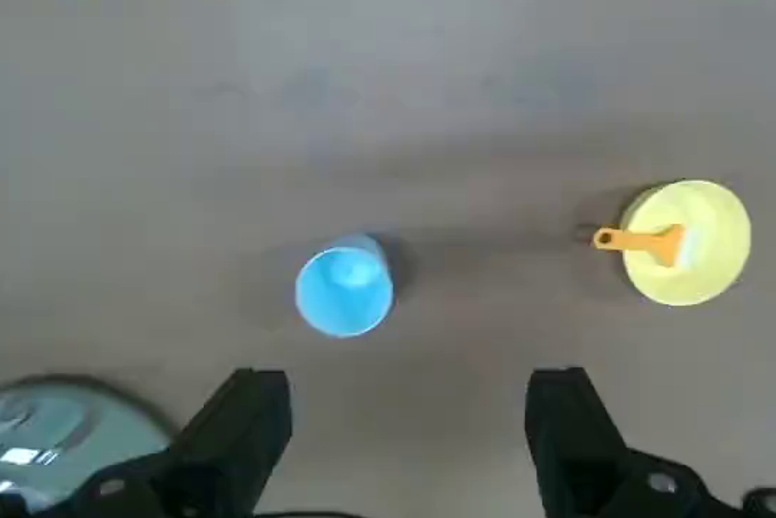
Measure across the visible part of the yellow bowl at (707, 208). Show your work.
Real size ≈ 11.6 cm
Edge pixels: (686, 181), (686, 304)
Size in the image = 304 − 181 = 123 px
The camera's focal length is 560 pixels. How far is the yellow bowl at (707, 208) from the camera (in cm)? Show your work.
Depth = focal length × real size / size in the image = 560 × 11.6 / 123 = 52.8 cm
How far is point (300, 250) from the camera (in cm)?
52.2
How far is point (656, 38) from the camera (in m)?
0.502
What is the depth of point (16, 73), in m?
0.471
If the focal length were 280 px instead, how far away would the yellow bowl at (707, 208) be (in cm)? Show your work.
Depth = focal length × real size / size in the image = 280 × 11.6 / 123 = 26.4 cm
